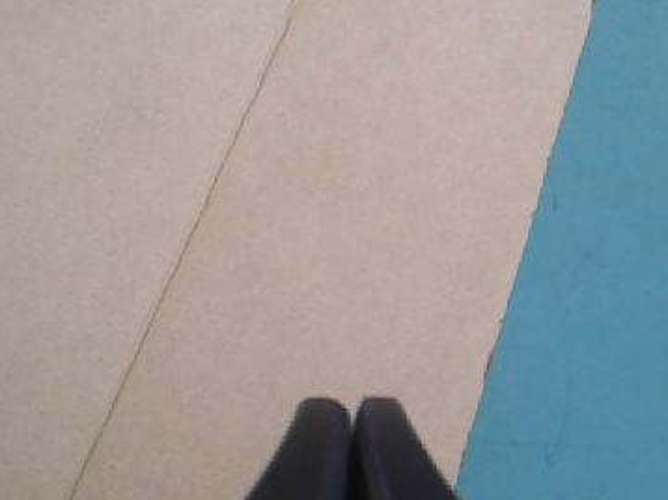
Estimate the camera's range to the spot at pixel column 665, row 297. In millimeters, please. 297 millimeters.
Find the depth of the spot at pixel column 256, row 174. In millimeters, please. 290 millimeters.
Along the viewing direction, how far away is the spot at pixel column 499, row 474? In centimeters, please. 27.0 centimeters.
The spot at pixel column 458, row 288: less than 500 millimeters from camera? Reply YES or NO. YES.
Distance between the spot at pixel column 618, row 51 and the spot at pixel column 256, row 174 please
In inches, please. 5.5 inches.
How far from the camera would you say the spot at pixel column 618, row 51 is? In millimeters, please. 329 millimeters.
